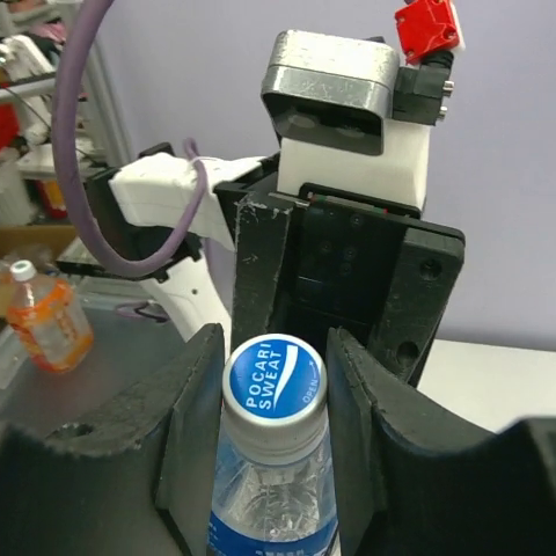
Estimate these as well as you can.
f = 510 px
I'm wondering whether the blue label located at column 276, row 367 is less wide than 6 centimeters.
yes
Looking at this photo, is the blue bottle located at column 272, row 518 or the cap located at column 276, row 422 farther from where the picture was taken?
Ranking the blue bottle located at column 272, row 518 and the cap located at column 276, row 422 by depth, the farther comes out as the blue bottle.
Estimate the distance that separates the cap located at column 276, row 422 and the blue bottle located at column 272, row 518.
The distance of the cap located at column 276, row 422 from the blue bottle located at column 272, row 518 is about 44 millimeters.
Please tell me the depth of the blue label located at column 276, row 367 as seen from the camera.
The distance between the lens and the blue label located at column 276, row 367 is 140 millimeters.
